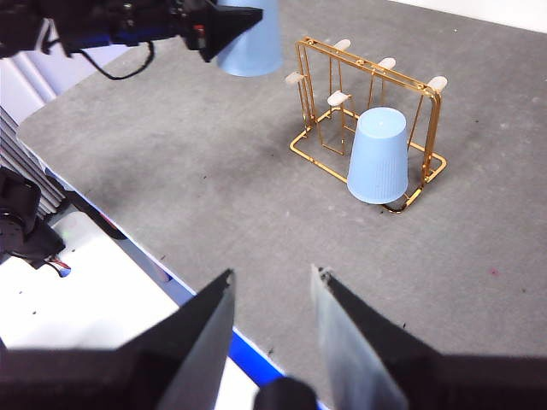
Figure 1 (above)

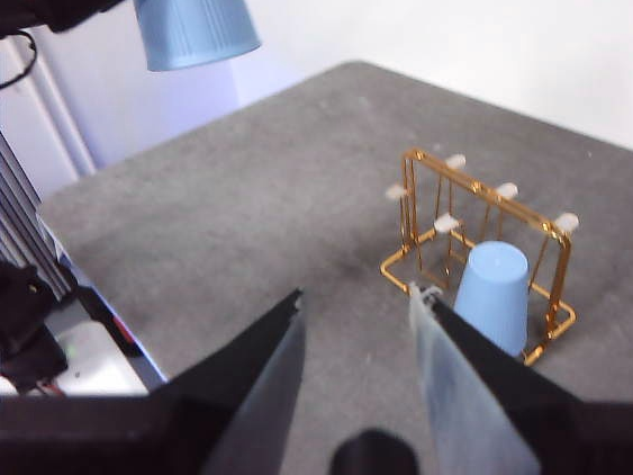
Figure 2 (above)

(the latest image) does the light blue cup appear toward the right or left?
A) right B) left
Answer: A)
